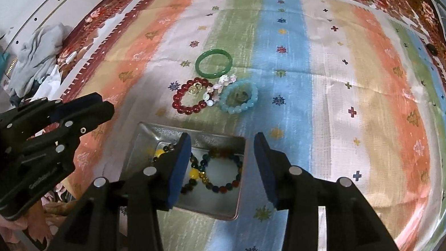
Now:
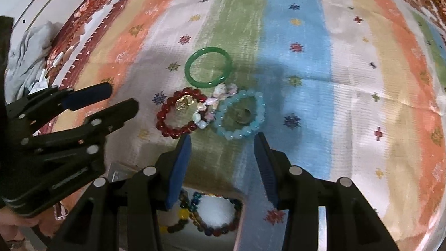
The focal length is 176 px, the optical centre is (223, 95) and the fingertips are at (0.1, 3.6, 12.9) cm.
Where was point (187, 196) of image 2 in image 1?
[197, 159]
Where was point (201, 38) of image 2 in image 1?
[207, 43]
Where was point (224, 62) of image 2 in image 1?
[226, 60]
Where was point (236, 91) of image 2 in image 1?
[236, 80]
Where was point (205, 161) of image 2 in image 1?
[213, 130]
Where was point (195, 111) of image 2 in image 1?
[205, 93]
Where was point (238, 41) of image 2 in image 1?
[237, 45]
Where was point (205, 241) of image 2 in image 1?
[213, 198]
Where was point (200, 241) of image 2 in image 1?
[208, 200]
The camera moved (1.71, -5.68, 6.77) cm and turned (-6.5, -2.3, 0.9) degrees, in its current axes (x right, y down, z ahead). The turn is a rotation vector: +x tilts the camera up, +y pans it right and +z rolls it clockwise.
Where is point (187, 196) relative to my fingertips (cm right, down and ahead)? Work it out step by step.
Match in image 1: (197, 159)
Lens distortion: too large to triangulate
Depth: about 18.2 cm
Right of the camera: about -4.4 cm
Down from the camera: about 12.2 cm
From the fingertips = (right, down, depth) - fingertips = (-4.4, 12.2, 18.2) - (0.1, 3.6, 12.9) = (-4.5, 8.6, 5.3) cm
Is that point where the fingertips would close? no
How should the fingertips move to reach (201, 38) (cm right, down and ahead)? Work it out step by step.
Match in image 1: (207, 43)
Lens distortion: small
Without the rotation = (207, 43) rotated by (6.5, 2.3, -0.9) degrees = (213, 21)
Disparity in y = 21 - 38 = -17 px
Pixels from centre = 21 - 95 = -74 px
Depth = (focal length * move down - pixels from centre * move ahead) / disparity = (176 * (-5.68) - (-74) * 6.77) / (-17) = (-999.68 - (-500.98)) / (-17) = -498.7 / (-17) = 29.3 cm
Right of the camera: about -3.9 cm
Down from the camera: about -10.0 cm
From the fingertips = (right, down, depth) - fingertips = (-3.9, -10.0, 29.3) - (0.1, 3.6, 12.9) = (-4.0, -13.6, 16.4) cm
Is that point where the fingertips would close? no
